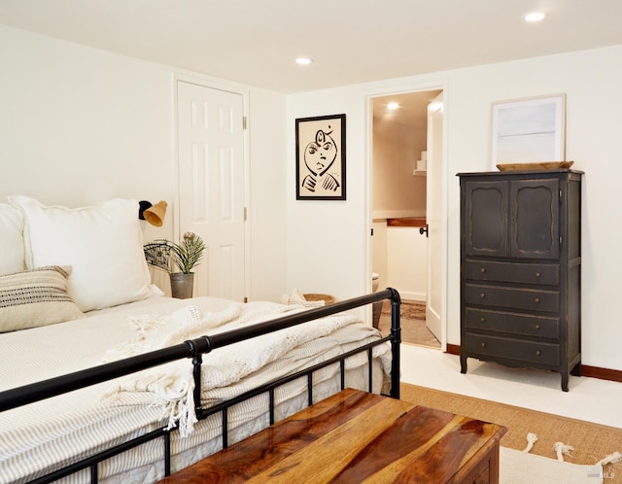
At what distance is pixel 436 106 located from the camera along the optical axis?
15.1 feet

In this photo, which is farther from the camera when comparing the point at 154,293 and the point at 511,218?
the point at 511,218

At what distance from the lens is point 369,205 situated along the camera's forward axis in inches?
185

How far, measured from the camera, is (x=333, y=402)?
1841mm

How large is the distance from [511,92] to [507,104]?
0.09m

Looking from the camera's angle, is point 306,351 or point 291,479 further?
point 306,351

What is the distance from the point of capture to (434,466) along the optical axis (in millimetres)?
1399

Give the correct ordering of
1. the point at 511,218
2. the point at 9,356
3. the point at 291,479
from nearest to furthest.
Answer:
the point at 291,479 < the point at 9,356 < the point at 511,218

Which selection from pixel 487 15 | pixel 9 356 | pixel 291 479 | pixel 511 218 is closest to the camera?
pixel 291 479

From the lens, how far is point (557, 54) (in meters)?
3.72

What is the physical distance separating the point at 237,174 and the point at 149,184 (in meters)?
0.92

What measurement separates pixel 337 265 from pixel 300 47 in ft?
6.75

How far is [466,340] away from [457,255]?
754 mm

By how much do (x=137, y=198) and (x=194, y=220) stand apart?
0.55 m

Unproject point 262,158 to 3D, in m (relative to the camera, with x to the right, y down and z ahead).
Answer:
(-0.44, -0.75, 4.79)

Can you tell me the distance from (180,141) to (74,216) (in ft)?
4.90

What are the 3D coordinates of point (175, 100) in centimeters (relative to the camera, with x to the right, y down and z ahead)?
(-101, -106, 394)

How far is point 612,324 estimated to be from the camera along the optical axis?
3.62 m

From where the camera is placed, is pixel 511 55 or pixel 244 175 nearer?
pixel 511 55

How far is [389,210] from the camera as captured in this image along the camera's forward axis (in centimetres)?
705

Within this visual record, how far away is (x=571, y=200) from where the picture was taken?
3.50 metres

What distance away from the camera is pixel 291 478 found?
4.30ft

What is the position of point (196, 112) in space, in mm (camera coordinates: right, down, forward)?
(-893, -1015, 4133)
